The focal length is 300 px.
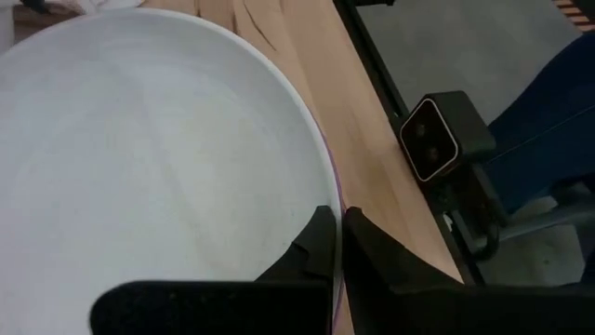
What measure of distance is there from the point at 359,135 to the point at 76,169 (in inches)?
6.96

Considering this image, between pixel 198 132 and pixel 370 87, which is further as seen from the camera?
pixel 370 87

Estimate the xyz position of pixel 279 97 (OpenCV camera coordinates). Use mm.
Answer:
(-8, -29, 120)

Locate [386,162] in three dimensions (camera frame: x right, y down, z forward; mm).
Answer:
(63, -6, 220)

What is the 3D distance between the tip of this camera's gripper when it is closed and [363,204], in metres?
0.10

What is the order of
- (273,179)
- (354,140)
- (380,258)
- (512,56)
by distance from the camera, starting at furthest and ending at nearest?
(512,56) → (354,140) → (273,179) → (380,258)

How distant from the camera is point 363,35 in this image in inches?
11.13

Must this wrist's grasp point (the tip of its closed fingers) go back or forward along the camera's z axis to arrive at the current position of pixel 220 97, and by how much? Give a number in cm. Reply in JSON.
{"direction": "forward", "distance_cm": 2.6}

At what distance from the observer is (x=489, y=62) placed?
1248 mm

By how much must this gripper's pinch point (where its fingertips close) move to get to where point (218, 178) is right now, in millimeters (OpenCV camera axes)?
(-48, -15, 29)

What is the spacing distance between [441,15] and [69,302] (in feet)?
5.36

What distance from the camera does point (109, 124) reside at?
145 millimetres

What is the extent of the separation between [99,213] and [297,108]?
0.355 ft

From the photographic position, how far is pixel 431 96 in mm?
182

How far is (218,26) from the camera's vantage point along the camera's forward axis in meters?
0.12

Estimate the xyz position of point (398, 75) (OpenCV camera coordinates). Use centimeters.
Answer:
(8.8, -8.5, 26.8)

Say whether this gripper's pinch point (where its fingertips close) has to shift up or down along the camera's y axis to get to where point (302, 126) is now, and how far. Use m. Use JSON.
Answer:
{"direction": "up", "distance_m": 0.036}

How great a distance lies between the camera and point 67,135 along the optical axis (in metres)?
0.14

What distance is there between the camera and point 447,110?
17.8cm

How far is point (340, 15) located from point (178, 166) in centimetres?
23.4

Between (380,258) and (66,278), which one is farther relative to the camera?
(66,278)

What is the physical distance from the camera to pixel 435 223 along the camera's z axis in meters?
0.20

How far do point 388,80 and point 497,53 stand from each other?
134.1cm

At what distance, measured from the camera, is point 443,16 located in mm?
1367

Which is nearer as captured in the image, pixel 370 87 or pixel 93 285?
pixel 93 285

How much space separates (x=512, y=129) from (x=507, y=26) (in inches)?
46.19

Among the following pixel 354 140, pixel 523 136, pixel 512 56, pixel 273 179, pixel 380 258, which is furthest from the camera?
pixel 512 56
